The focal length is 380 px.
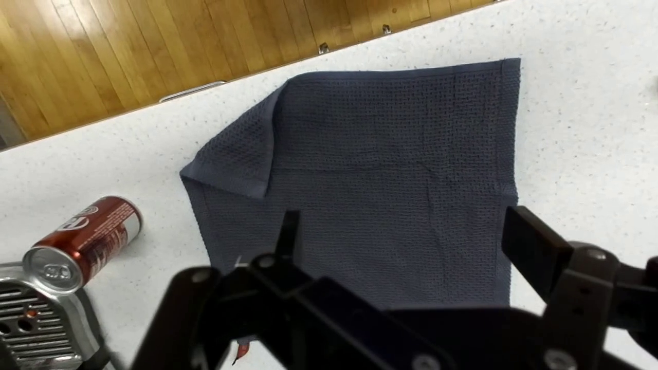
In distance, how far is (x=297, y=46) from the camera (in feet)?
3.83

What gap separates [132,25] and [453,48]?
118.4cm

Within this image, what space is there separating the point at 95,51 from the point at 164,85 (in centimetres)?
24.0

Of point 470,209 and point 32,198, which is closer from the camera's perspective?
point 470,209

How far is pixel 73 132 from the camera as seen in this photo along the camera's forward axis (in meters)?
0.40

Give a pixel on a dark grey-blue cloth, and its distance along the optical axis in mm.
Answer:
(385, 128), 369 mm

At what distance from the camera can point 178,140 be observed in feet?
1.29

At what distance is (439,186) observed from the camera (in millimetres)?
385

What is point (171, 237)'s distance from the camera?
17.38 inches

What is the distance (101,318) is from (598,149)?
0.62 metres

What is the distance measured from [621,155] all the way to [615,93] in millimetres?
63

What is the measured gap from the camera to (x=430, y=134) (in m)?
0.37

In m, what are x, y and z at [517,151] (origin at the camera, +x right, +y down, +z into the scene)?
(0.183, -0.029, 0.371)

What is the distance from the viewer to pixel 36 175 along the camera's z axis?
0.42 m

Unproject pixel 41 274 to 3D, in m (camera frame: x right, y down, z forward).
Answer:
(-0.266, 0.086, 0.344)

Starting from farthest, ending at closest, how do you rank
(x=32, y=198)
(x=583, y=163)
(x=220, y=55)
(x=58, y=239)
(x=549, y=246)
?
(x=220, y=55)
(x=32, y=198)
(x=583, y=163)
(x=58, y=239)
(x=549, y=246)

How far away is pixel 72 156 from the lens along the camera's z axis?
409 mm

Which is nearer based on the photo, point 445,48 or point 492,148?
point 445,48
